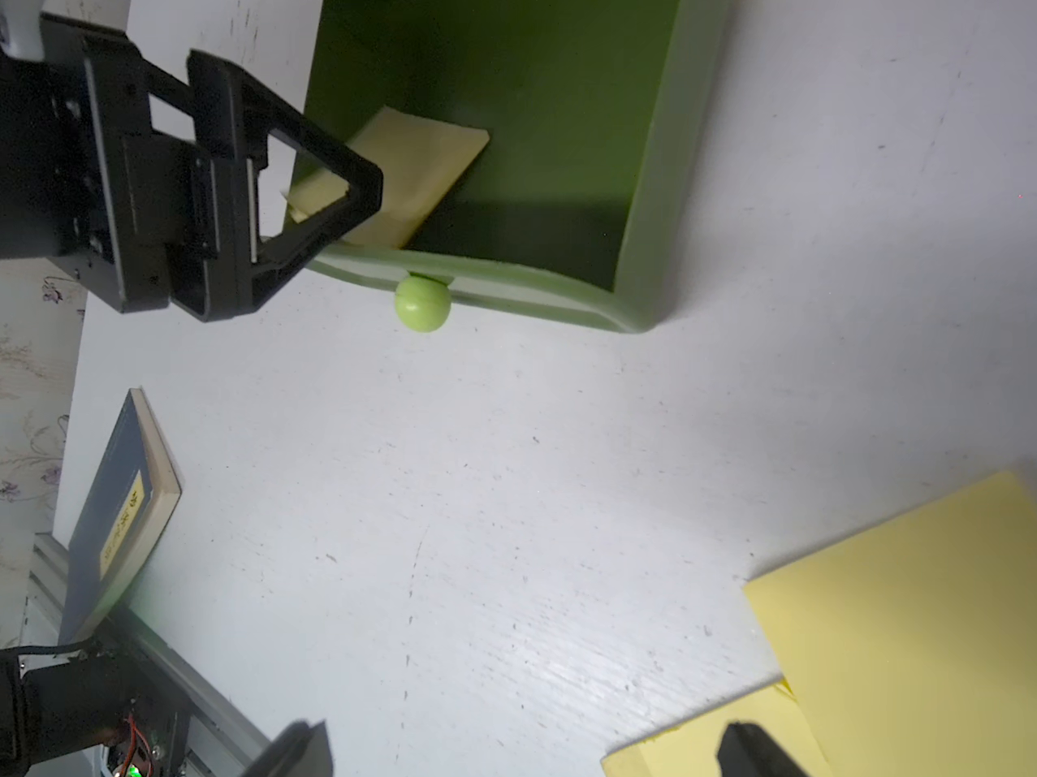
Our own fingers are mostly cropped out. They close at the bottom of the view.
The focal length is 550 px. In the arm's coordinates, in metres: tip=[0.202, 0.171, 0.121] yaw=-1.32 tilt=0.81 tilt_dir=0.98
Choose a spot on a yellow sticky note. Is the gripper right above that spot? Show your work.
Yellow sticky note: pixel (996, 723)
Going straight down, the gripper lands at: (709, 630)
Offset right in the picture: about 0.074 m
Offset up in the picture: about -0.012 m
Picture right, in the arm's axes = (cos(yaw), sin(yaw)) = (cos(-1.32), sin(-1.32)) = (0.248, -0.969)
Picture up, in the arm's axes = (-sin(yaw), cos(yaw)) = (0.969, 0.248)
Move = offset right * picture right + offset up * picture up = 0.074 * (0.248, -0.969) + (-0.012) * (0.969, 0.248) = (0.007, -0.075) m
Target = tip + move = (0.202, 0.171) + (0.007, -0.075) = (0.209, 0.096) m
Length of the move = sqrt(0.007^2 + (-0.075)^2) = 0.075 m
Lined up (within 0.02 m)? 0.075 >= 0.02, so no
